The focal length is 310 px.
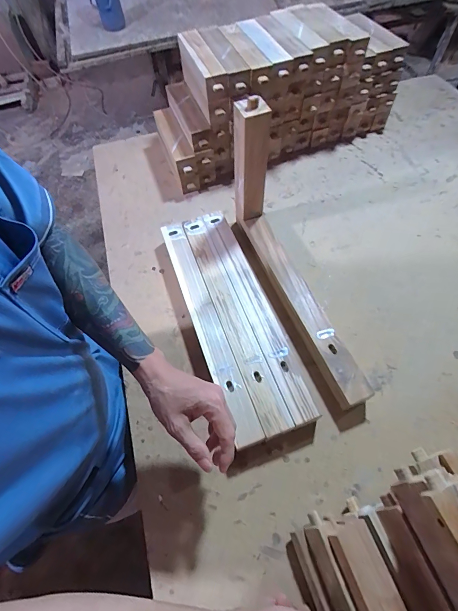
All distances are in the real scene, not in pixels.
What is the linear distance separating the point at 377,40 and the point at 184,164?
0.516 m

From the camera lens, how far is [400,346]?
55.9cm

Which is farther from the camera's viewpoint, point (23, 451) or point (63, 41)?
point (63, 41)

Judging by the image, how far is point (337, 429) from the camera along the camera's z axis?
1.643ft

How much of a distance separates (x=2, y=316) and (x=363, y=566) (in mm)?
450

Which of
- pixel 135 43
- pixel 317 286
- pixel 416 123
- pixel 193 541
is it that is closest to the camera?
pixel 193 541

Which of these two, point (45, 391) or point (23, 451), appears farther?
point (45, 391)

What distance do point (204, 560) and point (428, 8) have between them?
2.787m

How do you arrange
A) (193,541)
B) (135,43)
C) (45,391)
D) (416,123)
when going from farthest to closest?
1. (135,43)
2. (416,123)
3. (193,541)
4. (45,391)

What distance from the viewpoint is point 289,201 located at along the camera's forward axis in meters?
0.752

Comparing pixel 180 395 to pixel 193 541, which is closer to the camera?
pixel 180 395

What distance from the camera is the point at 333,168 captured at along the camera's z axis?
31.11 inches

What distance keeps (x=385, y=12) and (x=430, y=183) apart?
1836mm

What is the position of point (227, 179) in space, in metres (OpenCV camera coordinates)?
(-0.003, -0.315, 0.785)

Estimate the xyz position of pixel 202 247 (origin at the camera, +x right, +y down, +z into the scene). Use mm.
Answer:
(-54, -118, 638)

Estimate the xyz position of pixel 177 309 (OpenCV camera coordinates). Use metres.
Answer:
(-0.102, 0.008, 0.620)

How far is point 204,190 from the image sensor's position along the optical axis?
2.592 feet

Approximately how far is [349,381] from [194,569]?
13.29 inches

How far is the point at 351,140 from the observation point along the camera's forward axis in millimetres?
820

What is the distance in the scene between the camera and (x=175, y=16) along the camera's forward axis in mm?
1748

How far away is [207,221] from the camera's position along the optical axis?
666 mm

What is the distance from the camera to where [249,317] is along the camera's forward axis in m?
0.554

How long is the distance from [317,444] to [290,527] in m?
0.118
